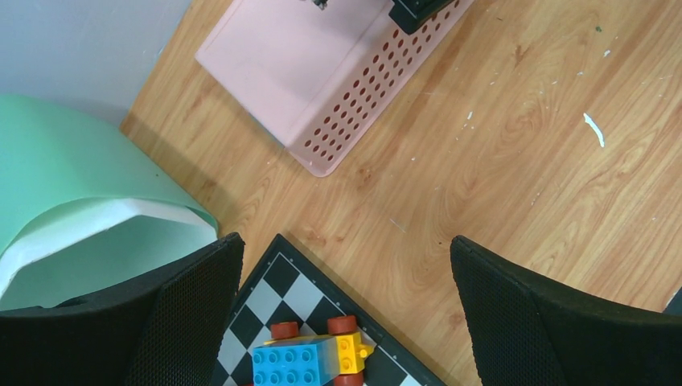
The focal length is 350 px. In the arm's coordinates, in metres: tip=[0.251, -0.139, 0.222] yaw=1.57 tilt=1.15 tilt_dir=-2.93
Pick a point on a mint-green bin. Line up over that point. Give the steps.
Mint-green bin: at (100, 219)
Going straight down, the gripper lands at: (438, 262)
Gap right in the image ≈ -0.250 m
Gap up in the image ≈ 0.028 m
Image right, in the arm's axes = (cos(yaw), sin(yaw)) = (cos(1.57), sin(1.57)) = (0.001, 1.000)
Image up, in the arm's axes = (-sin(yaw), cos(yaw)) = (-1.000, 0.001)
Move = gap right × image right + gap up × image up = -0.250 × (0.001, 1.000) + 0.028 × (-1.000, 0.001) = (-0.028, -0.250) m
Goal = tip + move = (0.251, -0.139) + (-0.028, -0.250) = (0.223, -0.389) m
Length of the move = √((-0.028)² + (-0.250)²) = 0.252 m
Lined up to begin with (within 0.02 m)? 0.252 ≥ 0.02, so no
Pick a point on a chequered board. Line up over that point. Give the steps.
Chequered board: at (287, 293)
Going straight down, the gripper lands at: (438, 262)
Gap right in the image ≈ -0.155 m
Gap up in the image ≈ -0.033 m
Image right, in the arm's axes = (cos(yaw), sin(yaw)) = (cos(1.57), sin(1.57)) = (0.001, 1.000)
Image up, in the arm's axes = (-sin(yaw), cos(yaw)) = (-1.000, 0.001)
Move = gap right × image right + gap up × image up = -0.155 × (0.001, 1.000) + (-0.033) × (-1.000, 0.001) = (0.033, -0.155) m
Goal = tip + move = (0.251, -0.139) + (0.033, -0.155) = (0.284, -0.294) m
Length of the move = √(0.033² + (-0.155)²) = 0.158 m
Lined up to begin with (within 0.02 m)? 0.158 ≥ 0.02, so no
